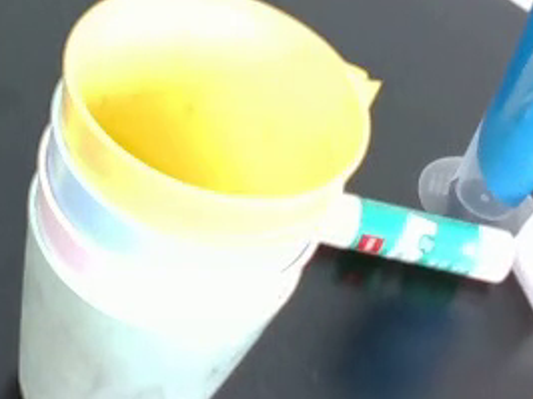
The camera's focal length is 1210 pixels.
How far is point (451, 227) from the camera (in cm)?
44.8
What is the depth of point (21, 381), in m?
0.367
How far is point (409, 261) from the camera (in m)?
0.446
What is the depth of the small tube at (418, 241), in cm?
45.1
